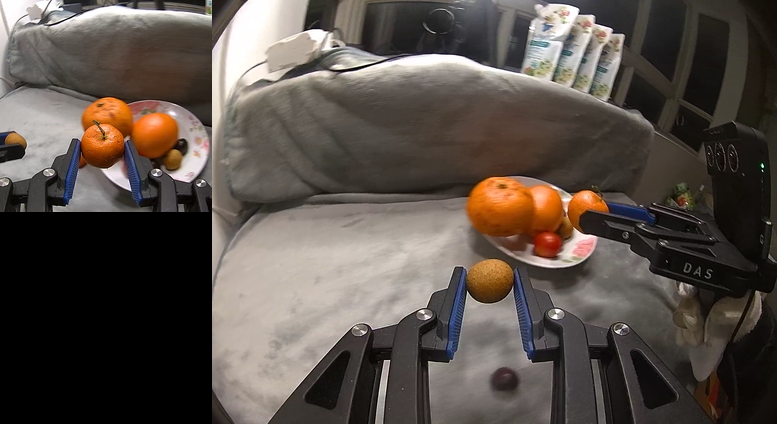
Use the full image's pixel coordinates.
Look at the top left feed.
[INFO] true distance pixel 65,148 to the smooth orange at 154,134: 15.8 centimeters
[INFO] the floral plate at 198,132 depth estimate: 21.2 centimeters
[INFO] distance camera to the smooth orange at 154,134: 18.7 centimeters
[INFO] further back: the small stemmed mandarin at 102,145 or the dark fruit at 182,145: The dark fruit
[INFO] camera-to-pixel 15,11 distance: 39.8 centimeters
